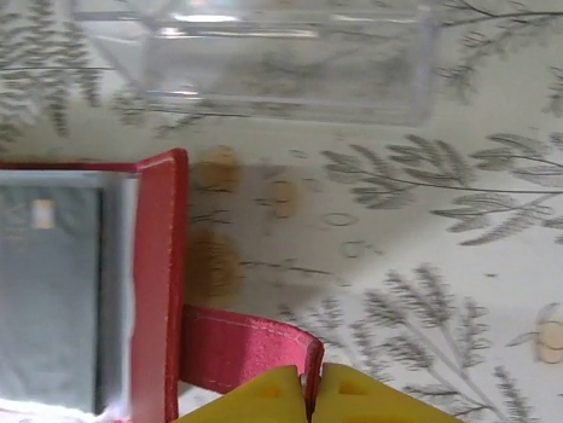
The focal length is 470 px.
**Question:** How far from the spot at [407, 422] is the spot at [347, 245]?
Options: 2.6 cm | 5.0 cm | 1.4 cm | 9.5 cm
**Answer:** 9.5 cm

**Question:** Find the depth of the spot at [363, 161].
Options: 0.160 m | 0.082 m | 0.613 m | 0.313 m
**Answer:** 0.160 m

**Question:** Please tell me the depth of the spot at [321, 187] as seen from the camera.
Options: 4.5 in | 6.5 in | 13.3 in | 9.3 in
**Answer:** 6.5 in

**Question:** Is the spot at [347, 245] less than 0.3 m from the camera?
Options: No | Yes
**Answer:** Yes

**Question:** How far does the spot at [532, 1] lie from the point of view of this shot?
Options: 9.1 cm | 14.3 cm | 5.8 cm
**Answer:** 14.3 cm

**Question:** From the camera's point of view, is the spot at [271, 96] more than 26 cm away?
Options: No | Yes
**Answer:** No

